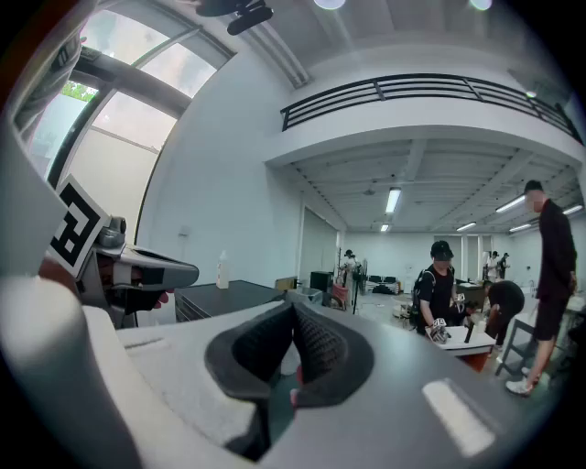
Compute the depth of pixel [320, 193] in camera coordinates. Around 327.3 cm
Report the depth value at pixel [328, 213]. Around 408.1 cm
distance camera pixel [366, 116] Around 110.4 cm
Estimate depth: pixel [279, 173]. Around 212.0 cm
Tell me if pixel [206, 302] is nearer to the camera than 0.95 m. Yes
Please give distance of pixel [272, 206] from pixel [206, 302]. Around 159.4 cm
